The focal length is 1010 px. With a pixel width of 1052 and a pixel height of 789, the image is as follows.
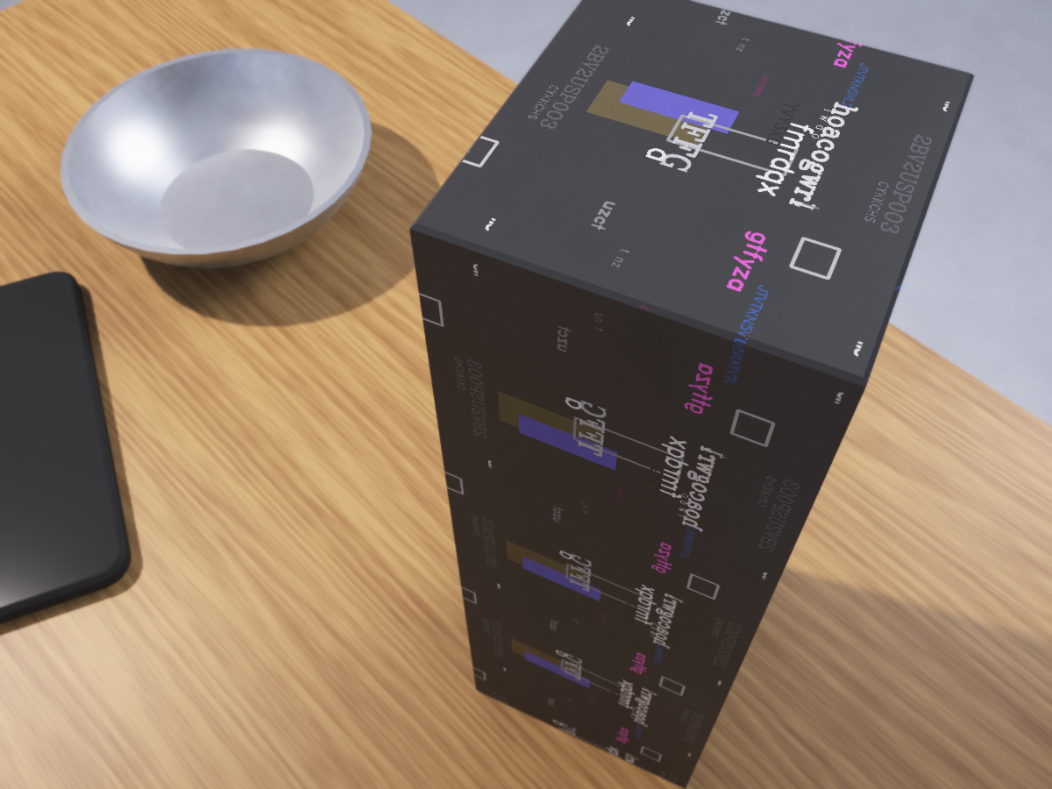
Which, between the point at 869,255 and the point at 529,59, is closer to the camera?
the point at 869,255

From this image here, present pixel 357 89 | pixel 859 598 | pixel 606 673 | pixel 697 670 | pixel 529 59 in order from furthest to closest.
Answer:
pixel 529 59 > pixel 357 89 > pixel 859 598 > pixel 606 673 > pixel 697 670

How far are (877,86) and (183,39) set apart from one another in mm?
436

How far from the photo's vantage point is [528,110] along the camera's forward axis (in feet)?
0.548

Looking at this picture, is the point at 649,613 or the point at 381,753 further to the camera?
the point at 381,753

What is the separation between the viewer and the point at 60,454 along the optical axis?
14.17 inches

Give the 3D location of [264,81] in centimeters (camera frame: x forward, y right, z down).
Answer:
(45.4, -11.7, -14.0)

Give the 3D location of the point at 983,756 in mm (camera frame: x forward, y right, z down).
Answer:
(304, 137, 109)

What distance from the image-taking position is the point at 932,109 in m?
0.166

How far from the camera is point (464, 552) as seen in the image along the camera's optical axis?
238 mm

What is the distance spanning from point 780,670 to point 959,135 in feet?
4.557

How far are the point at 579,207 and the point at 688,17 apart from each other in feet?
0.172

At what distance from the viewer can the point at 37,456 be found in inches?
14.16

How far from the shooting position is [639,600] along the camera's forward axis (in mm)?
215

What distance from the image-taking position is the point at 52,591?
1.081 feet

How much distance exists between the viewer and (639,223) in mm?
152

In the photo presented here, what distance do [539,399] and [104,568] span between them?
222mm

